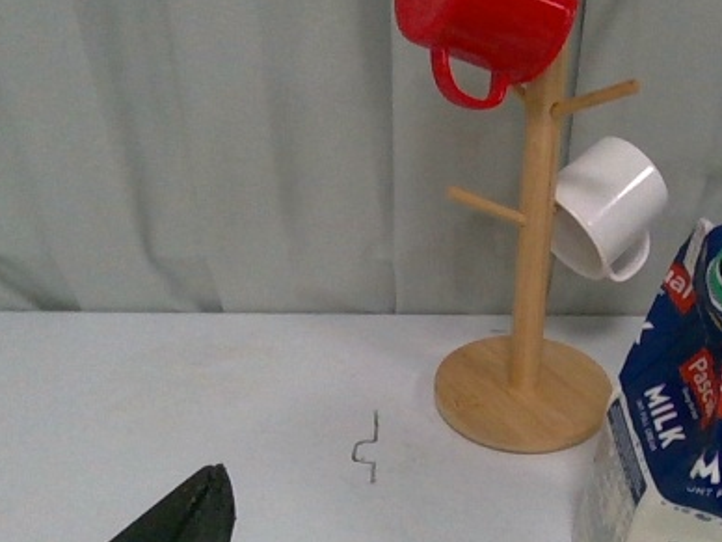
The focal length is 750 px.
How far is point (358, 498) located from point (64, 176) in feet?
1.044

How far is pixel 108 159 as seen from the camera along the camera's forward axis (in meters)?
0.560

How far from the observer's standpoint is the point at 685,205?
54.0 cm

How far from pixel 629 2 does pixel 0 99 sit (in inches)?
16.77

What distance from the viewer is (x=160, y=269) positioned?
62.6 cm

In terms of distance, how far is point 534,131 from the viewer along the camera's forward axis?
0.424m

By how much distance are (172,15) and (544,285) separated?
0.290 meters

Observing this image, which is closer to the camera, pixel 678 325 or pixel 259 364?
pixel 678 325

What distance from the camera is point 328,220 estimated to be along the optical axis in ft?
1.894

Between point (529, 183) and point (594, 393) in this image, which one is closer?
point (529, 183)

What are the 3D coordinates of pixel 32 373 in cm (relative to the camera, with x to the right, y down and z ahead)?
(-24.7, 7.9, 59.2)

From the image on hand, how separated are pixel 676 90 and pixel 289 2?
0.858ft

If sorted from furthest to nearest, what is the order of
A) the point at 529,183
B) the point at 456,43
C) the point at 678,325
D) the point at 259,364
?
1. the point at 259,364
2. the point at 529,183
3. the point at 456,43
4. the point at 678,325

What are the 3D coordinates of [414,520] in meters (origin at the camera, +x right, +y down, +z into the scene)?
(0.031, 0.148, 0.432)

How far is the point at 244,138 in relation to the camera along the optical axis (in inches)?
21.18

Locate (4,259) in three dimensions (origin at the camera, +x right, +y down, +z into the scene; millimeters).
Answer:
(-286, -8, 641)

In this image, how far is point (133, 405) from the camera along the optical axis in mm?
550

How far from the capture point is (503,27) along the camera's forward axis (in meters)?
0.362

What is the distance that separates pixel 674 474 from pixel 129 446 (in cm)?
36.1

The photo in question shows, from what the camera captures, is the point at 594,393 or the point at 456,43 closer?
the point at 456,43

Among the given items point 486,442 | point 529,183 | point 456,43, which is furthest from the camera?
point 486,442

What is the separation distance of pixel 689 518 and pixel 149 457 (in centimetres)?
34.8

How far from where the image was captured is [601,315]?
0.616 m
